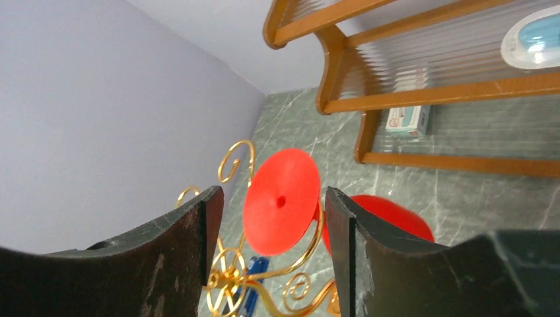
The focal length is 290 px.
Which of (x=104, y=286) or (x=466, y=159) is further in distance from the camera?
(x=466, y=159)

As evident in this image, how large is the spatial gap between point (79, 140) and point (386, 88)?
65.5 cm

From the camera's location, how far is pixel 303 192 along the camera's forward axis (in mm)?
185

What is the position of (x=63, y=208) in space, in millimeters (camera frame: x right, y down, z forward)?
(-492, 114, 630)

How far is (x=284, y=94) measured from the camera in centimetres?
86.4

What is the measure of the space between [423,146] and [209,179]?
0.594 meters

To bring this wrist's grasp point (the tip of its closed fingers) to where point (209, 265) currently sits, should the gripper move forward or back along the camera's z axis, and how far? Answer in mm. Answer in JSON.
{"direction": "back", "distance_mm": 27}

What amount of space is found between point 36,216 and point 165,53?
47.3cm

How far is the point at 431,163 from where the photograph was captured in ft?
1.496

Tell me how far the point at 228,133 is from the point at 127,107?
0.940 ft

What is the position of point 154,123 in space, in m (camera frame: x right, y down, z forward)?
(-0.339, -0.087, 0.743)

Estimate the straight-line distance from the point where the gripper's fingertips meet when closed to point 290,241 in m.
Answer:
0.041

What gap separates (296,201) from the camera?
186 millimetres

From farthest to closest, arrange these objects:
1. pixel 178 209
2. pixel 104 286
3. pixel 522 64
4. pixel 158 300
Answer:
pixel 522 64, pixel 178 209, pixel 158 300, pixel 104 286

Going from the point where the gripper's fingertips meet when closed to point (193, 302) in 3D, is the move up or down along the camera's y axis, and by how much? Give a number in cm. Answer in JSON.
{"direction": "down", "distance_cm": 3.3}

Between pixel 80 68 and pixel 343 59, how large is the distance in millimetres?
574

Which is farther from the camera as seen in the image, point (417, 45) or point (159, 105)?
point (159, 105)

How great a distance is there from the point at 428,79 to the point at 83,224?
2.481 ft

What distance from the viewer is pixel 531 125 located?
0.394m

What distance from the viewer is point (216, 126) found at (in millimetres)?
856

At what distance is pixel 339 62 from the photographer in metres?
0.492

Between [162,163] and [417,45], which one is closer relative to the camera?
[417,45]

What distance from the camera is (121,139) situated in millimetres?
695

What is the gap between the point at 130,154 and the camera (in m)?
0.710

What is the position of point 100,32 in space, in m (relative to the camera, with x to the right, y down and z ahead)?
(-0.426, -0.288, 0.652)

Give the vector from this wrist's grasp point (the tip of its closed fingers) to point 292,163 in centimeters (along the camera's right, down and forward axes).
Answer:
(1.1, -1.4, 5.1)

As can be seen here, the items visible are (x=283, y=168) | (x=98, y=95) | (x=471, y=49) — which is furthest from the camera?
(x=98, y=95)
